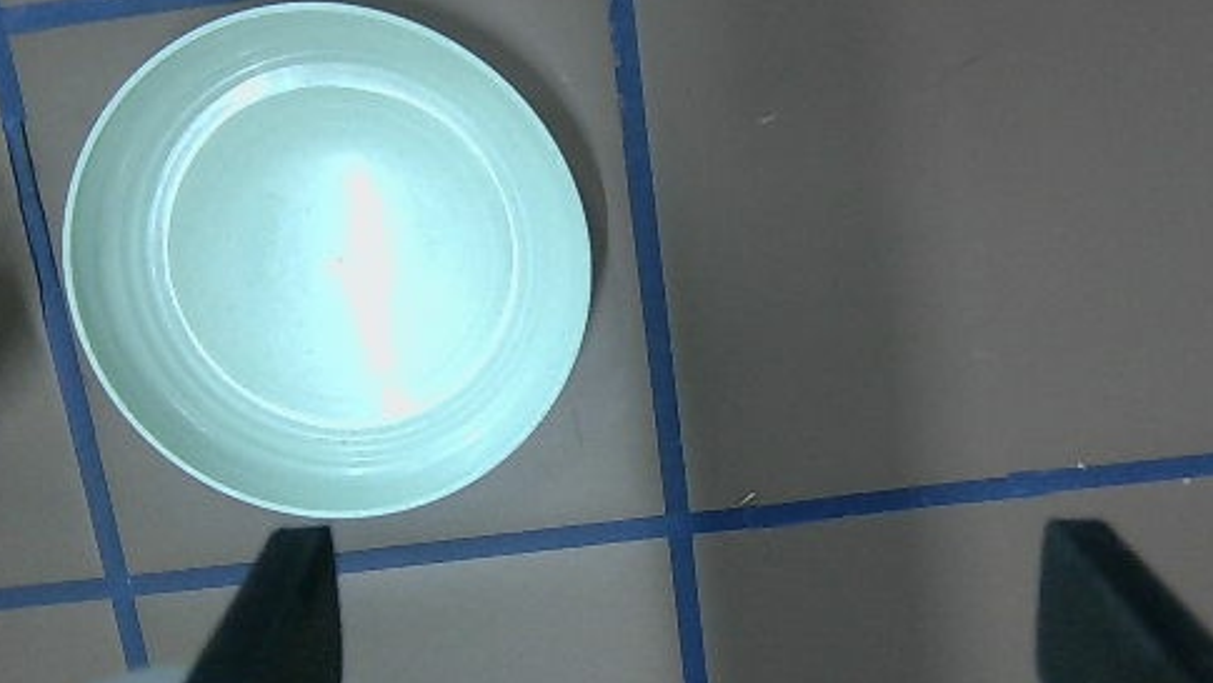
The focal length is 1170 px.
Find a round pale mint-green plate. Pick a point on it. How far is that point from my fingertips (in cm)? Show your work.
Where the fingertips would meet: pixel (687, 548), depth ≈ 15.9 cm
Round pale mint-green plate: pixel (323, 248), depth ≈ 45.5 cm
Forward = object depth - fingertip depth = 45.5 - 15.9 = 29.6 cm
Right of the fingertips ≈ -12.0 cm
Down from the fingertips ≈ -4.5 cm
Total distance = √(forward² + right² + down²) = √(29.6² + (-12.0)² + (-4.5)²) = 32.3 cm
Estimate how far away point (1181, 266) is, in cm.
46.2
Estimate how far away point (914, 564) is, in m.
0.492
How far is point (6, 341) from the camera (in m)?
0.473
